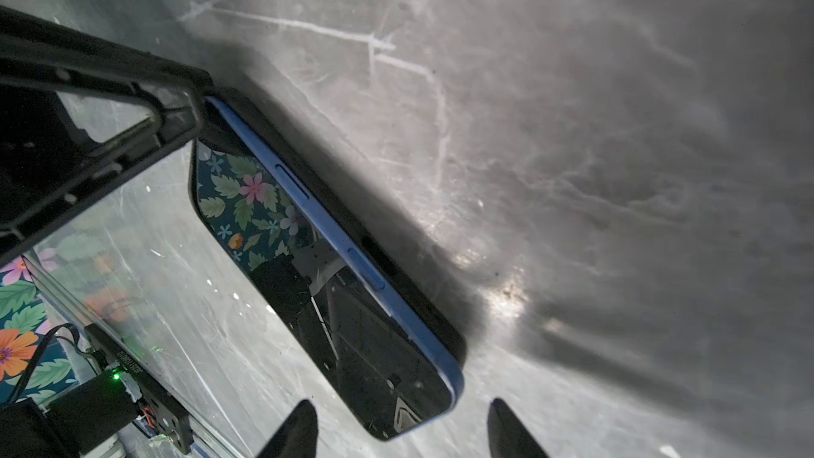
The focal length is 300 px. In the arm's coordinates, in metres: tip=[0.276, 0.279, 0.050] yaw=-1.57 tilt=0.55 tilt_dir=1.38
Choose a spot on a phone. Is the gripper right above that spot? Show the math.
Phone: pixel (385, 348)
Going straight down, the gripper lands at: (417, 379)
Offset right in the picture ≈ -0.013 m
Offset up in the picture ≈ 0.006 m
Picture right, in the arm's axes = (cos(yaw), sin(yaw)) = (cos(-1.57), sin(-1.57)) = (0.001, -1.000)
Picture up, in the arm's axes = (-sin(yaw), cos(yaw)) = (1.000, 0.001)
Move = offset right * picture right + offset up * picture up = -0.013 * (0.001, -1.000) + 0.006 * (1.000, 0.001) = (0.006, 0.013) m
Target = tip + move = (0.276, 0.279) + (0.006, 0.013) = (0.282, 0.292) m
Length of the move = sqrt(0.006^2 + 0.013^2) = 0.014 m
Lined up (within 0.02 m)? 0.014 < 0.02, so yes
